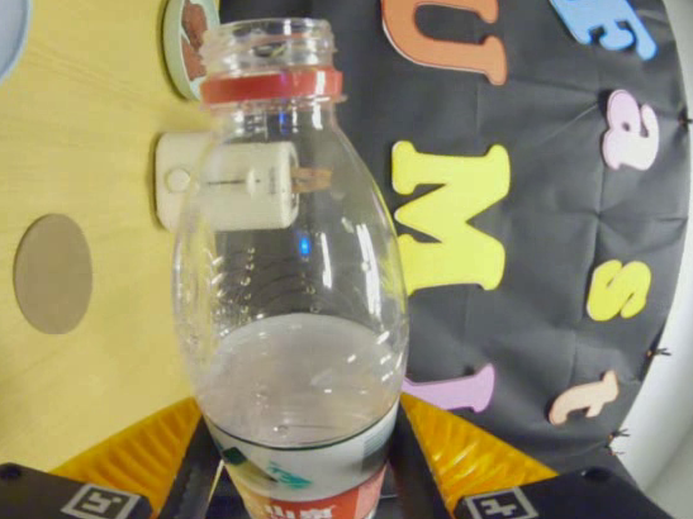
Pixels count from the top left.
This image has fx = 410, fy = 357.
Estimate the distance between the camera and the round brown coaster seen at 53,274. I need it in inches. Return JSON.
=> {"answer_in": 10.8}
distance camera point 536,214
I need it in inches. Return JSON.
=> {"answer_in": 37.7}
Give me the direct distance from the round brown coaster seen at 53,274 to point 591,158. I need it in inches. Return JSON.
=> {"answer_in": 46.7}
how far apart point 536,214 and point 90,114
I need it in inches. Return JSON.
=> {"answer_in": 37.9}
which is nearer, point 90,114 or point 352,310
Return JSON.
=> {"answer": "point 352,310"}
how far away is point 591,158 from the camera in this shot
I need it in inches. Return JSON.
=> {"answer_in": 38.1}
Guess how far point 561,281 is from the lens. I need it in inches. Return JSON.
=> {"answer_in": 40.2}
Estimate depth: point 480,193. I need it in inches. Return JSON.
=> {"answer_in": 35.8}
